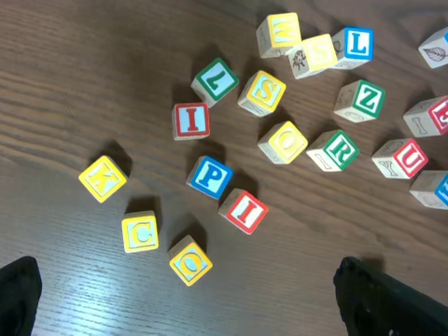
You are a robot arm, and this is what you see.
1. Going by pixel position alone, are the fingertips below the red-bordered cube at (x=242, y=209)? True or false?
True
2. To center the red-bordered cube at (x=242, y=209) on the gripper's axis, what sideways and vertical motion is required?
52 mm right and 82 mm down
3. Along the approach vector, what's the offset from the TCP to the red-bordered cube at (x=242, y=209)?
160 mm
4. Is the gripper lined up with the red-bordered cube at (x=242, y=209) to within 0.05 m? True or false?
False
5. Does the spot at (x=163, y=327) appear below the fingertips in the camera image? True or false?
True
